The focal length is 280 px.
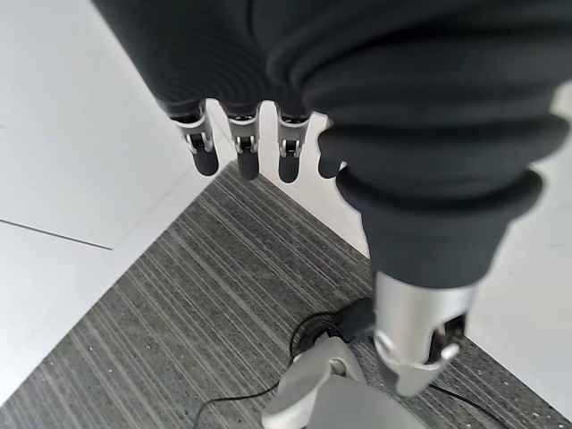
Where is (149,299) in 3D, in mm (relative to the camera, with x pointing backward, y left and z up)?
(-731, 374, -182)

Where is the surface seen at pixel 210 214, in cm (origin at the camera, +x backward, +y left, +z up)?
(-74.0, 21.9, 4.4)

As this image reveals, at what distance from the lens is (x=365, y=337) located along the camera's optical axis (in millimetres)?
577

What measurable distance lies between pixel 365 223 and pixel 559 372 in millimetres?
543

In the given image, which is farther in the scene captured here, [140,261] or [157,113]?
[140,261]

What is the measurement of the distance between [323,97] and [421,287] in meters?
0.056

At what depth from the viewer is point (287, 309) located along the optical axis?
0.648 metres

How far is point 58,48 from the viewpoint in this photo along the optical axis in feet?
1.164

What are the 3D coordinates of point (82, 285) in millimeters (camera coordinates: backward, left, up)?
(-676, 507, -133)

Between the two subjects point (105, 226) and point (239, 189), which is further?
point (239, 189)

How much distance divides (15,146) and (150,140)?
0.654 feet

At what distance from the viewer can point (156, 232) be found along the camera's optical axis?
2.436 feet

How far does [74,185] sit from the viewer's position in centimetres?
49.0

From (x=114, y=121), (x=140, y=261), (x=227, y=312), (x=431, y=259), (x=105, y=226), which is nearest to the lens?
(x=431, y=259)

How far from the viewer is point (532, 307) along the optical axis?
0.326 metres

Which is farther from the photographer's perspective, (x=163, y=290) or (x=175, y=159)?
(x=163, y=290)

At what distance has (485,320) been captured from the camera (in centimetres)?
44.2

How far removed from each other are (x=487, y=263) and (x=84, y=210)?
25.44 inches

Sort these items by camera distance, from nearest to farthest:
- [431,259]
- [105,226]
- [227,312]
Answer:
1. [431,259]
2. [105,226]
3. [227,312]

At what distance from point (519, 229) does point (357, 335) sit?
1.291ft

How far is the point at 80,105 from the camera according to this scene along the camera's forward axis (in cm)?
41.6

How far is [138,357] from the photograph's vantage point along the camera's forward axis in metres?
0.704

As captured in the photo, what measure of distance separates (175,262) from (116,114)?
1.274 ft
